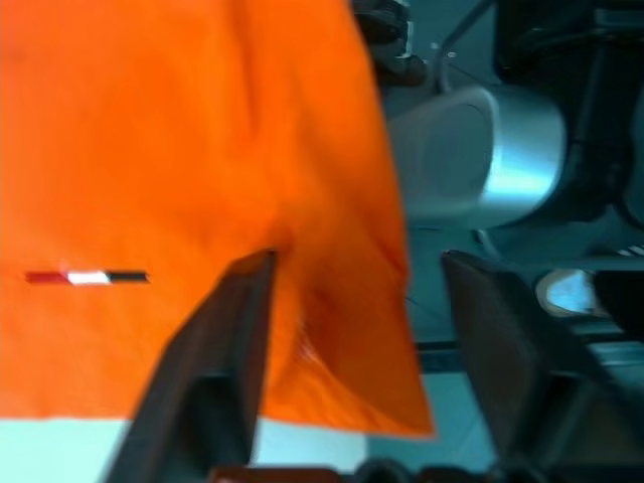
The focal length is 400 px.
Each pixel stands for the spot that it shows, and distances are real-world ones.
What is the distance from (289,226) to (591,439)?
73mm

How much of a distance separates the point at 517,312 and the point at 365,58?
2.87 inches

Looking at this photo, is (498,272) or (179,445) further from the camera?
(498,272)

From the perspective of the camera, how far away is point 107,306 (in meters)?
0.119

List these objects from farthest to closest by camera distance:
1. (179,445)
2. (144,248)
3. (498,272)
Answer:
(144,248), (498,272), (179,445)

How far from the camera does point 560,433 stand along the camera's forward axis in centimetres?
7.0

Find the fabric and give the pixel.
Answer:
(202,132)

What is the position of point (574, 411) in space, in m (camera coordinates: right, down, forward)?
(0.043, 0.029, 0.067)

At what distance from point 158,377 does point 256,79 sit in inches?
2.74

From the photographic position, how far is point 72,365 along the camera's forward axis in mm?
127

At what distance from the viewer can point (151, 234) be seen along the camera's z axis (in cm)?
11.0

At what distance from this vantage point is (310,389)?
109 millimetres

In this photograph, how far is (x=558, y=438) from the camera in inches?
2.75

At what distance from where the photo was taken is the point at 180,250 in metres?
0.109

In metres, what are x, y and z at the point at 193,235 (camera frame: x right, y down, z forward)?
(-0.035, -0.002, 0.108)

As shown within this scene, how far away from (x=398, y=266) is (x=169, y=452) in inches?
2.76

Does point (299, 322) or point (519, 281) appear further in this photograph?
point (299, 322)

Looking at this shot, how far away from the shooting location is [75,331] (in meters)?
0.123
